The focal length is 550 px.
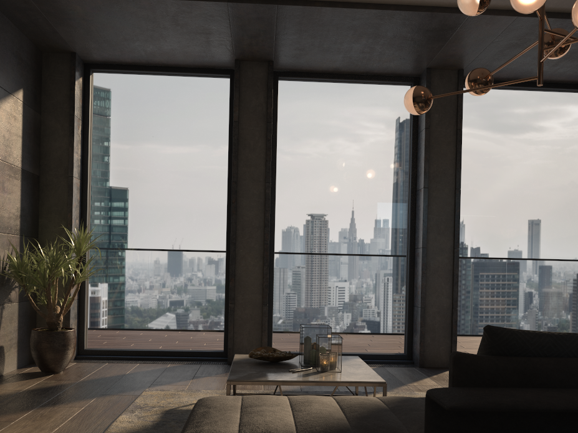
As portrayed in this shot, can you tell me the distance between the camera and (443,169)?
5.62 metres

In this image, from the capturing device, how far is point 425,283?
548 cm

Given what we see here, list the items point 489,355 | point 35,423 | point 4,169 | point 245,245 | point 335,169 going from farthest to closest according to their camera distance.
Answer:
point 335,169 > point 245,245 > point 4,169 > point 35,423 > point 489,355

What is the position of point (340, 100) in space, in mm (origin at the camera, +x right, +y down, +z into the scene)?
(535, -1205, 5910)

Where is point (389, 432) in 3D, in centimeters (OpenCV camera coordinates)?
(37, 80, 197)

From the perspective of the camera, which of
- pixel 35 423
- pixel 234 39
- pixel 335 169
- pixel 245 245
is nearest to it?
pixel 35 423

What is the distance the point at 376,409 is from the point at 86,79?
4802 mm

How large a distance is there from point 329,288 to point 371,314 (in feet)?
1.73

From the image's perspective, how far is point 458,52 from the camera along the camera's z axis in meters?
5.29

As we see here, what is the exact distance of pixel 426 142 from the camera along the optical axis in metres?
5.61

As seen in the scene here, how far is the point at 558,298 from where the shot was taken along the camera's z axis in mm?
5837

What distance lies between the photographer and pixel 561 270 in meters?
5.87

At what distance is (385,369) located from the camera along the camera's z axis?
5272mm

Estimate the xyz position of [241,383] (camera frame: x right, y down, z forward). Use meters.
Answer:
(-0.27, 0.96, 3.08)

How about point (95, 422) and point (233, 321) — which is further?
point (233, 321)

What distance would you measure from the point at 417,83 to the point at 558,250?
2339mm

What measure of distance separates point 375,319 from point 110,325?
9.04 feet

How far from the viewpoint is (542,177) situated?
19.5 feet

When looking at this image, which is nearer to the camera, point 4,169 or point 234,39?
point 4,169

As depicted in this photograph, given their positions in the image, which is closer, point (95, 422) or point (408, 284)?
point (95, 422)

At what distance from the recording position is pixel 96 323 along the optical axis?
18.3ft

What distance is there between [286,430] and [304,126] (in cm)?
426

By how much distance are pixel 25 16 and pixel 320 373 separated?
382 cm
